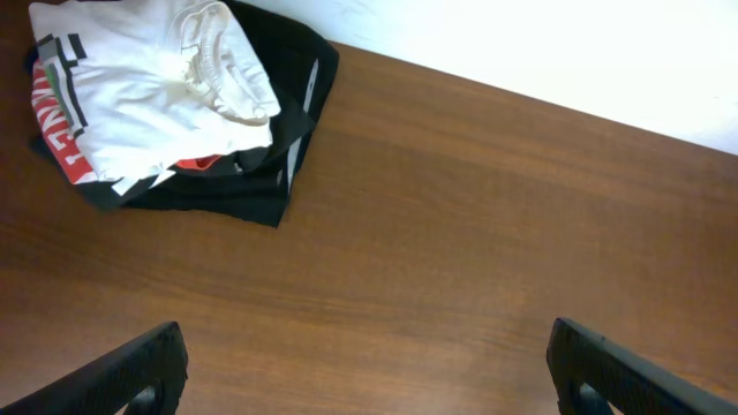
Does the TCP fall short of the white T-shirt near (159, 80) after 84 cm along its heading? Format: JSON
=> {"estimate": false}
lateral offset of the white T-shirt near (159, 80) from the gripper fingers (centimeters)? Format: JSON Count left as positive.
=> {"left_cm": 23.0}
